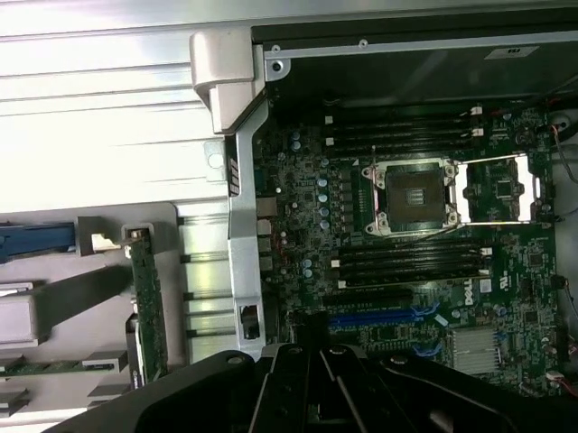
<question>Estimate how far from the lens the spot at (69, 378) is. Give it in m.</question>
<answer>0.365 metres from the camera.</answer>
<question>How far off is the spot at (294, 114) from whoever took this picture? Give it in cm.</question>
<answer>Somewhere near 34.5 centimetres.</answer>
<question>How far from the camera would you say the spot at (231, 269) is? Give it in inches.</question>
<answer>Maybe 8.0 inches.</answer>
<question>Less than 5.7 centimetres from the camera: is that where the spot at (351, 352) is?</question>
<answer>No</answer>
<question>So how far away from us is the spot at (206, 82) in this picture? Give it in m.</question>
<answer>About 0.201 metres from the camera.</answer>
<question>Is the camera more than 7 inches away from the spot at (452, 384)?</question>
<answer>No</answer>
